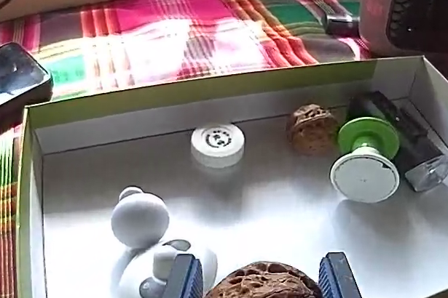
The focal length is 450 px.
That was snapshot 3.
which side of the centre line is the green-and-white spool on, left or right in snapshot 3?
right
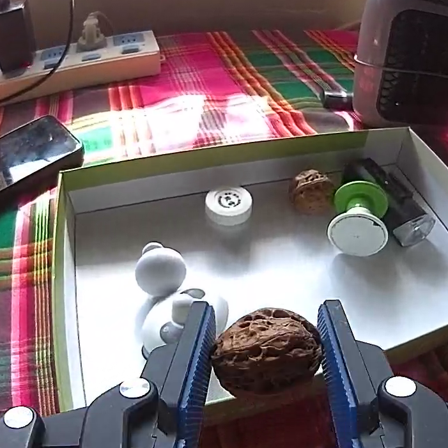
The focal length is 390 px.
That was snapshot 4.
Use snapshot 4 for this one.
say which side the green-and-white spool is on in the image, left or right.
right
